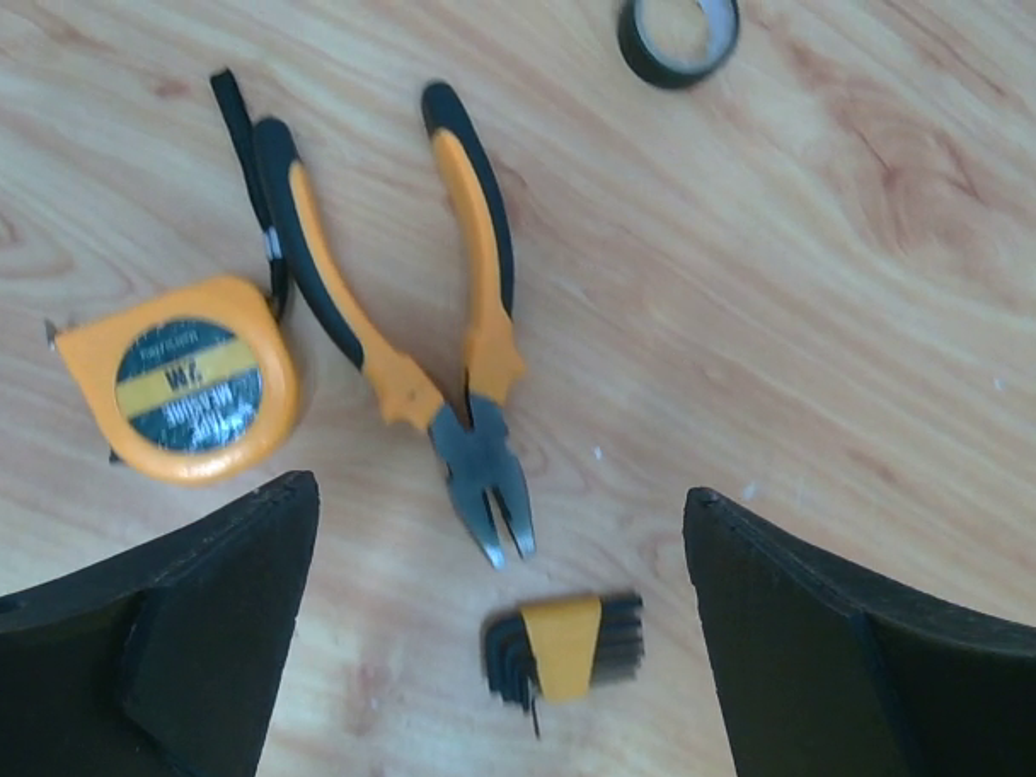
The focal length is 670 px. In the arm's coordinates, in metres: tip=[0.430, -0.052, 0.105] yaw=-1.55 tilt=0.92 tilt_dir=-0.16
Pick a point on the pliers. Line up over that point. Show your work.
Pliers: at (481, 464)
Going straight down, the gripper lands at: (452, 475)
Gap right in the image ≈ 0.010 m
Gap up in the image ≈ 0.004 m
Image right, in the arm's axes = (cos(yaw), sin(yaw)) = (cos(-1.55), sin(-1.55)) = (0.021, -1.000)
Image up, in the arm's axes = (-sin(yaw), cos(yaw)) = (1.000, 0.021)
Move = gap right × image right + gap up × image up = 0.010 × (0.021, -1.000) + 0.004 × (1.000, 0.021) = (0.004, -0.010) m
New position = tip + move = (0.430, -0.052) + (0.004, -0.010) = (0.434, -0.062) m
Length of the move = √(0.004² + (-0.010)²) = 0.011 m
Lined up to begin with (within 0.02 m)? 0.011 < 0.02, so yes
